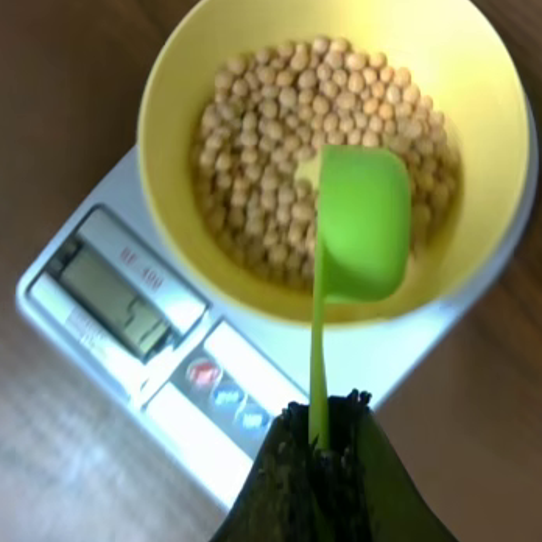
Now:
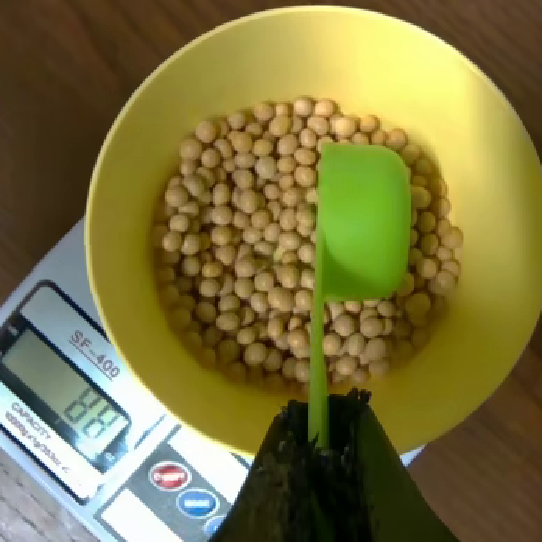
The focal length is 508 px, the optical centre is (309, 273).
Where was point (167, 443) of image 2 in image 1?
[204, 343]
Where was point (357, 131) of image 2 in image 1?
[366, 66]
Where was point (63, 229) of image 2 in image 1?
[114, 161]
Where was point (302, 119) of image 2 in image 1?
[319, 56]
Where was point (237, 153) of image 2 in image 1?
[263, 84]
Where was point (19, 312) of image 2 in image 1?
[77, 231]
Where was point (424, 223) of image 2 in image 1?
[425, 149]
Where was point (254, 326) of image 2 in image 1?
[277, 230]
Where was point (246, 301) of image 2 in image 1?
[271, 211]
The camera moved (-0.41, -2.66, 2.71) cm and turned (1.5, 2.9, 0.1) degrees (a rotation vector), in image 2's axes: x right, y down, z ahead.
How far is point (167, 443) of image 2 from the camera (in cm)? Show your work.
Same point in image 1: (204, 343)
Lens distortion: small
Without the rotation = (204, 343) rotated by (-1.5, -2.9, -0.1) degrees = (177, 358)
Parallax in y = 358 - 443 = -85 px
Pixels from centre = 358 - 273 = 85 px
Depth = (focal length × move down - pixels from centre × move ahead) / parallax = (508 × (-2.66) - 85 × 2.71) / (-85) = (-1351.28 - 230.35) / (-85) = -1581.63 / (-85) = 18.6 cm
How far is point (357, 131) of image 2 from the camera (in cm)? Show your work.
Same point in image 1: (366, 66)
Lens distortion: small
Without the rotation = (366, 66) rotated by (-1.5, -2.9, -0.1) degrees = (339, 82)
Parallax in y = 82 - 131 = -49 px
Pixels from centre = 82 - 273 = -191 px
Depth = (focal length × move down - pixels from centre × move ahead) / parallax = (508 × (-2.66) - (-191) × 2.71) / (-49) = (-1351.28 - (-517.61)) / (-49) = -833.67 / (-49) = 17.0 cm
